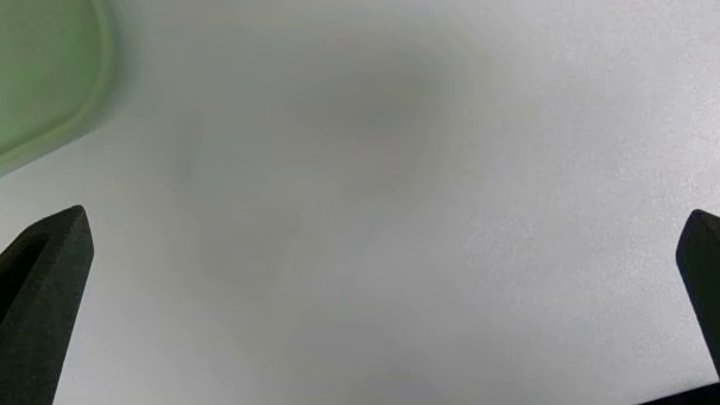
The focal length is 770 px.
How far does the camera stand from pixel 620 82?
0.247m

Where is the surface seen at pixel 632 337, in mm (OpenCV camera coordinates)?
(92, 47, 265)

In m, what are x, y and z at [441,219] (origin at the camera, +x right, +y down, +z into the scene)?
(0.027, 0.006, 0.266)

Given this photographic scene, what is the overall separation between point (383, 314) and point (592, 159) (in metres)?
0.088

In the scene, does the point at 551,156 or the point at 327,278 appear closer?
the point at 551,156

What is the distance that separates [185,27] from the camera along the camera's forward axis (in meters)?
0.265

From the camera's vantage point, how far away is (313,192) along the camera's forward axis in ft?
0.890

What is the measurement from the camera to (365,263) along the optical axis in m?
0.274

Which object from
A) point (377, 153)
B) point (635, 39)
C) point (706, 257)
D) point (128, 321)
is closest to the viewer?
point (706, 257)

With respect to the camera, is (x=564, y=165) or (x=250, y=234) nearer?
(x=564, y=165)

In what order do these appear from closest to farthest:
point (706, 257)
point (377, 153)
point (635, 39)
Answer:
point (706, 257) < point (635, 39) < point (377, 153)

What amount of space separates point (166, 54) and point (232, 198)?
5.5cm

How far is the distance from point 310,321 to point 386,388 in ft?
0.126

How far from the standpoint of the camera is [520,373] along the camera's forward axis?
275mm

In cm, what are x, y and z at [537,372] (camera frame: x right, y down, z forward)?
(6.3, 6.1, 27.4)

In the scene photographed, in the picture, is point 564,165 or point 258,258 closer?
point 564,165

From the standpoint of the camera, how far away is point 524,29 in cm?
24.8

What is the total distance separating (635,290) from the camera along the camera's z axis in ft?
0.856

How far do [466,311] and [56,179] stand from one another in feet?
0.524

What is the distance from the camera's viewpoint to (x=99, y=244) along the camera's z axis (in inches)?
11.39

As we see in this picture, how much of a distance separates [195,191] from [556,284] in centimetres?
13.1

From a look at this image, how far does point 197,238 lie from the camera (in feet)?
0.927

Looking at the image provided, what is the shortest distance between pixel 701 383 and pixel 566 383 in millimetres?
44
